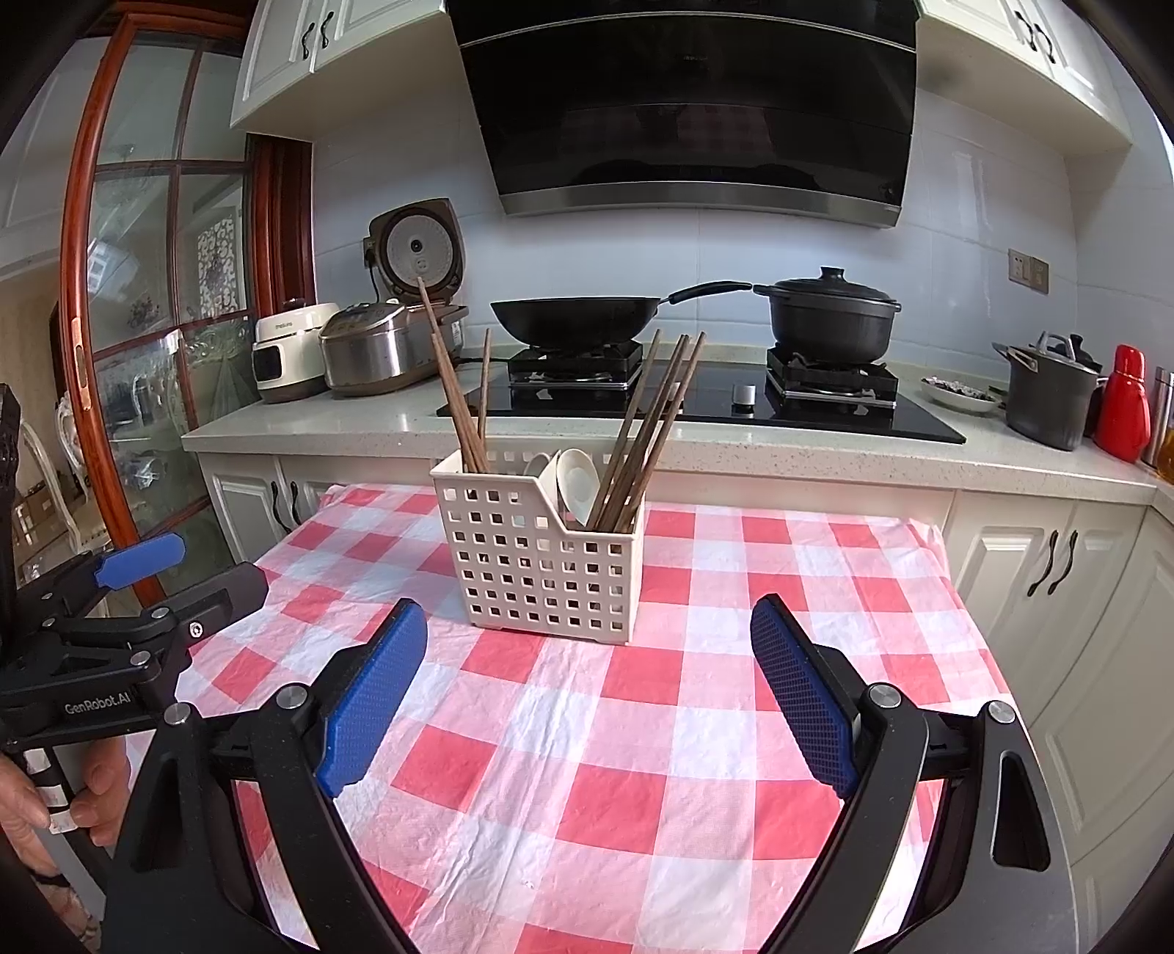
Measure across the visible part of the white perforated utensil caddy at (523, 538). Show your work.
Actual size ≈ 14.6 cm
Edges: (444, 528), (642, 553)
Size in pixels = √((642 − 444)² + (553 − 528)²) = 200 px
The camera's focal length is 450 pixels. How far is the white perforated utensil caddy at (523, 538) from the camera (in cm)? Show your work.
Depth = focal length × actual size ÷ size in pixels = 450 × 14.6 ÷ 200 = 32.9 cm
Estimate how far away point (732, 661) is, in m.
0.32
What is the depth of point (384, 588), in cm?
42.0
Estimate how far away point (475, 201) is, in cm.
97.2
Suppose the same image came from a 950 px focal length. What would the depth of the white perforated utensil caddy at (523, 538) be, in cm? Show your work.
Depth = focal length × actual size ÷ size in pixels = 950 × 14.6 ÷ 200 = 69.3 cm
